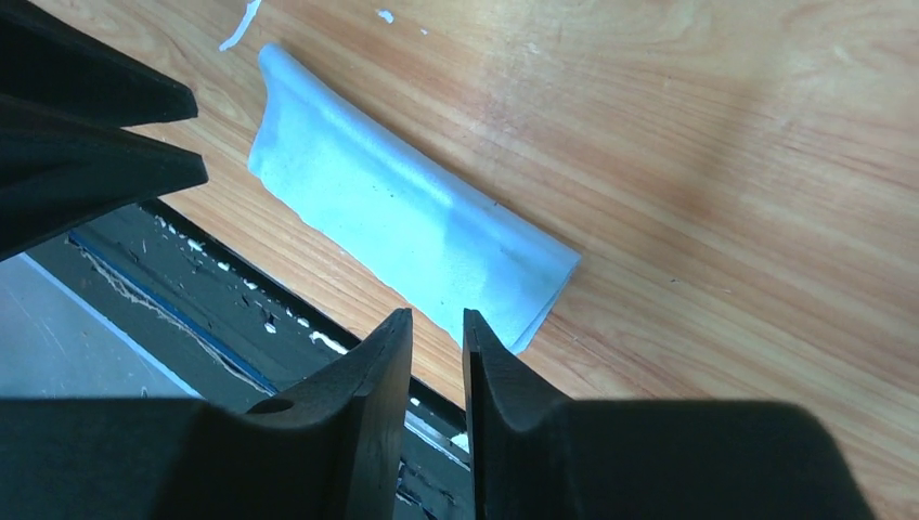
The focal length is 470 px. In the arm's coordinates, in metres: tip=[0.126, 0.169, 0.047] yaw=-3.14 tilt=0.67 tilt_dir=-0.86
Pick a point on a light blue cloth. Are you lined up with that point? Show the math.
Light blue cloth: pixel (444, 246)
Where the gripper would land if lowered straight down: (479, 281)
Error right in the image ≈ -0.015 m
Error up in the image ≈ 0.011 m
Image right, in the arm's axes = (cos(yaw), sin(yaw)) = (cos(-3.14), sin(-3.14)) = (-1.000, -0.002)
Image up, in the arm's axes = (-sin(yaw), cos(yaw)) = (0.002, -1.000)
Move = error right * image right + error up * image up = -0.015 * (-1.000, -0.002) + 0.011 * (0.002, -1.000) = (0.015, -0.011) m
New position = tip + move = (0.126, 0.169) + (0.015, -0.011) = (0.141, 0.158) m
Distance to move = sqrt(0.015^2 + (-0.011)^2) = 0.019 m
Lined up (within 0.02 m)? 0.019 < 0.02, so yes
